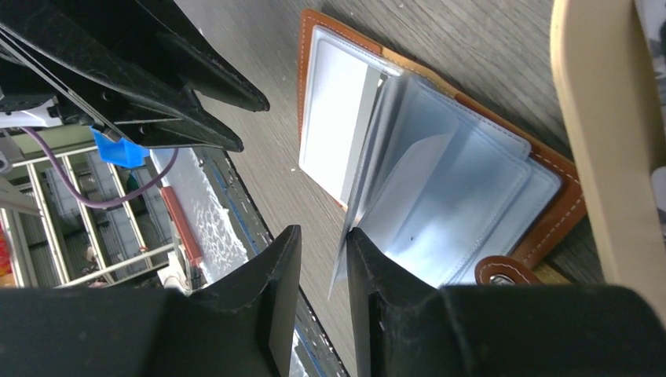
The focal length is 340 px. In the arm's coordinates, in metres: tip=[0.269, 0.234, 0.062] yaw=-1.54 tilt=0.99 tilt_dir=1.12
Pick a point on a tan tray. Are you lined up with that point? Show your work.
Tan tray: at (600, 56)
Where the gripper would land if it went straight down: (374, 211)
Gap right in the picture ~ 0.074 m
Gap up in the picture ~ 0.078 m
Picture right, in the arm's axes = (cos(yaw), sin(yaw)) = (cos(-1.54), sin(-1.54)) = (0.031, -1.000)
Picture up, in the arm's axes = (-sin(yaw), cos(yaw)) = (1.000, 0.031)
Move = gap right * picture right + gap up * picture up = 0.074 * (0.031, -1.000) + 0.078 * (1.000, 0.031) = (0.080, -0.072) m
New position = tip + move = (0.269, 0.234) + (0.080, -0.072) = (0.349, 0.162) m
Length of the move = sqrt(0.080**2 + (-0.072)**2) = 0.108 m
Lined up (within 0.02 m)? 0.108 >= 0.02, so no
